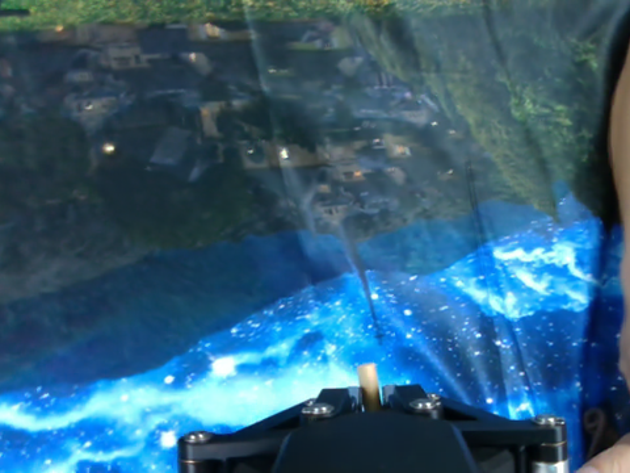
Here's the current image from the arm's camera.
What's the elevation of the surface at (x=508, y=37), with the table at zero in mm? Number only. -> 0
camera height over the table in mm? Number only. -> 386
